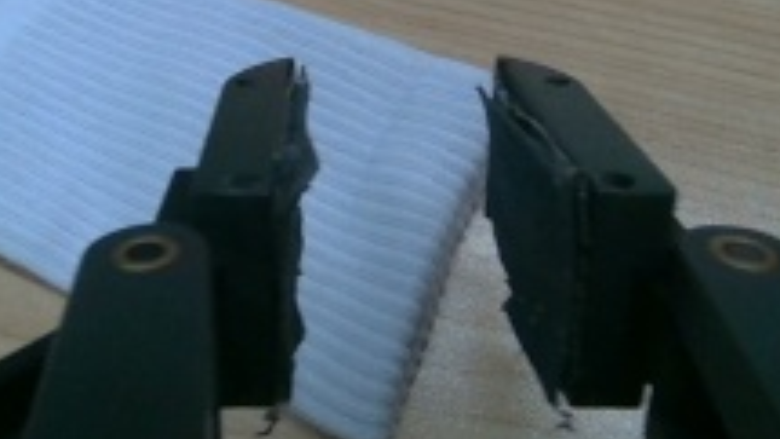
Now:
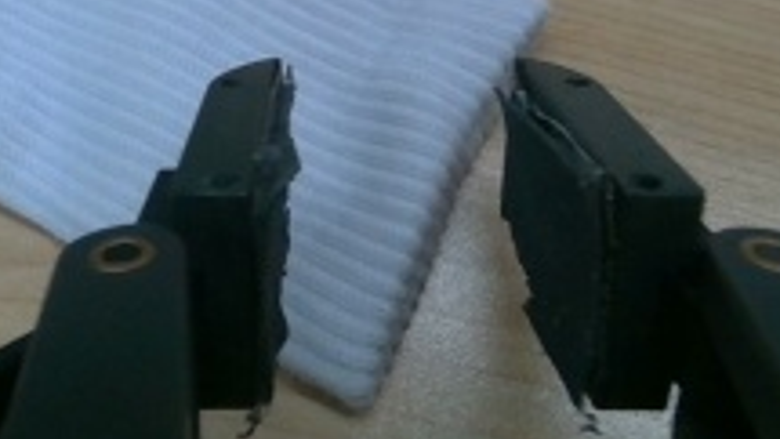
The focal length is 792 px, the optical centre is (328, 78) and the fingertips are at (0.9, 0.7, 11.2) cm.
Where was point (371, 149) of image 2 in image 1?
[374, 227]
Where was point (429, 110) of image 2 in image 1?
[424, 193]
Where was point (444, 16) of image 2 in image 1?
[433, 104]
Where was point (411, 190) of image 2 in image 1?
[409, 264]
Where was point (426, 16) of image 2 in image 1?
[417, 104]
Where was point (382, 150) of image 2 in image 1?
[385, 229]
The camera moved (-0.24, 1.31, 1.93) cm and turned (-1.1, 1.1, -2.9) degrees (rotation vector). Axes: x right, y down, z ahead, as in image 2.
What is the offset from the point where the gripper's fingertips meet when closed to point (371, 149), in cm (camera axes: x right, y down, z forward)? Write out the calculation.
Same point in image 1: (374, 227)
Lens distortion: small
Corrected for the turn = (374, 227) rotated by (1.1, -1.1, 2.9) degrees = (351, 213)
Disparity in y = 213 − 149 = 64 px
Pixels from centre = 213 − 78 = 135 px
Depth = (focal length × move down − pixels from centre × move ahead) / disparity = (792 × 1.31 − 135 × 1.93) / 64 = (1037.52 − 260.55) / 64 = 776.97 / 64 = 12.1 cm
Right of the camera = (x − centre x) × depth / focal length = (371 − 328) × 12.1 / 792 = 0.7 cm
Down from the camera = (y − centre y) × depth / focal length = (149 − 78) × 12.1 / 792 = 1.1 cm
From the fingertips = (right, down, depth) − fingertips = (0.7, 1.1, 12.1) − (0.9, 0.7, 11.2) = (-0.2, 0.4, 0.9) cm
Between the fingers? maybe
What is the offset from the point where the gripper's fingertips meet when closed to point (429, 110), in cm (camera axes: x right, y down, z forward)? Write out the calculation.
Same point in image 1: (424, 193)
Lens distortion: small
Corrected for the turn = (424, 193) rotated by (1.1, -1.1, 2.9) degrees = (403, 182)
Disparity in y = 182 − 110 = 72 px
Pixels from centre = 182 − 78 = 104 px
Depth = (focal length × move down − pixels from centre × move ahead) / disparity = (792 × 1.31 − 104 × 1.93) / 72 = (1037.52 − 200.72) / 72 = 836.8 / 72 = 11.6 cm
Right of the camera = (x − centre x) × depth / focal length = (429 − 328) × 11.6 / 792 = 1.5 cm
Down from the camera = (y − centre y) × depth / focal length = (110 − 78) × 11.6 / 792 = 0.5 cm
From the fingertips = (right, down, depth) − fingertips = (1.5, 0.5, 11.6) − (0.9, 0.7, 11.2) = (0.6, -0.2, 0.4) cm
Between the fingers? yes
